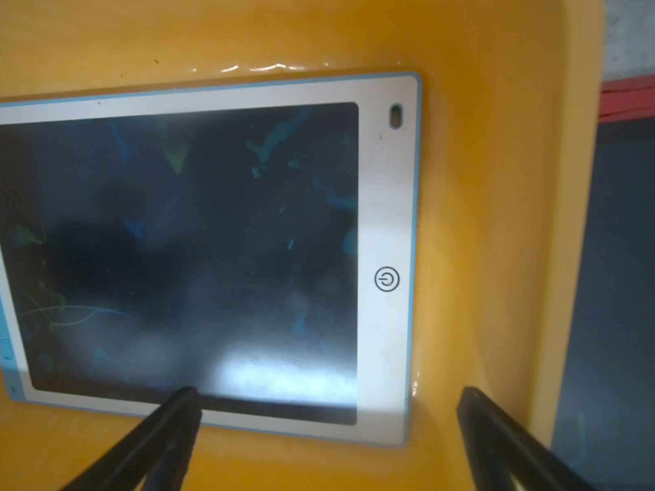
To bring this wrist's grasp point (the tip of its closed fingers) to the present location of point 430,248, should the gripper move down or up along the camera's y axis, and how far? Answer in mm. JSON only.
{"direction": "up", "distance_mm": 49}

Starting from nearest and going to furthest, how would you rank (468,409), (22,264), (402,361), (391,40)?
(468,409) < (391,40) < (402,361) < (22,264)

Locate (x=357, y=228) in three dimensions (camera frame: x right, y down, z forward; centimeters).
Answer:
(1.4, -0.7, 12.8)

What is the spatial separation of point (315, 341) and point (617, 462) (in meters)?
0.15

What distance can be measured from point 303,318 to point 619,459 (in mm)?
163

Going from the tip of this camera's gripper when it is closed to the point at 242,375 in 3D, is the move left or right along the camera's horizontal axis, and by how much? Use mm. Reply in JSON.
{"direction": "left", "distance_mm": 49}

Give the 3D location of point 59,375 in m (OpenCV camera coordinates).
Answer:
(-0.166, 0.075, 0.174)

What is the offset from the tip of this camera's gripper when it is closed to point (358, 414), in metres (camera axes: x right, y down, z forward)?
(0.014, 0.033, 0.051)

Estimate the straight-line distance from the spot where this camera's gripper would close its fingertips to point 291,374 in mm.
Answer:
59

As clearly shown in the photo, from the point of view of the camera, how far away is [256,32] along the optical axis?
11.9cm

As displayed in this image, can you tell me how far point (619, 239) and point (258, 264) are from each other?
6.26 inches

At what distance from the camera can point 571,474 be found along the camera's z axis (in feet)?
0.20

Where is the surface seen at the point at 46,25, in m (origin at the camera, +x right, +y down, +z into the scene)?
(-0.128, -0.094, 0.128)

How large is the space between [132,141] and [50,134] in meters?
0.05

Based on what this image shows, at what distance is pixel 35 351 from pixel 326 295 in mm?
186

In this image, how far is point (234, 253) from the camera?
14.0 centimetres

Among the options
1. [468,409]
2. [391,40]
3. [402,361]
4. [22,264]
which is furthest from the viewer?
[22,264]

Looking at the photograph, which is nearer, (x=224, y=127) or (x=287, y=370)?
(x=224, y=127)

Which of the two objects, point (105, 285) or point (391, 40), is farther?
point (105, 285)

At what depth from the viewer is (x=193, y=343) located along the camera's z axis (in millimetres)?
155

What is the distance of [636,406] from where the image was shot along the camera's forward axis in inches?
4.79

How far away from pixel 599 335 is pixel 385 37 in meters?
0.15

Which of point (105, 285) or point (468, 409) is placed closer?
point (468, 409)

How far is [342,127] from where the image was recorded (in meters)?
0.12

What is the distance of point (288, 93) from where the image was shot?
4.77 inches

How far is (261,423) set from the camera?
0.516ft

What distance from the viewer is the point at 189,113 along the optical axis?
12.8 centimetres
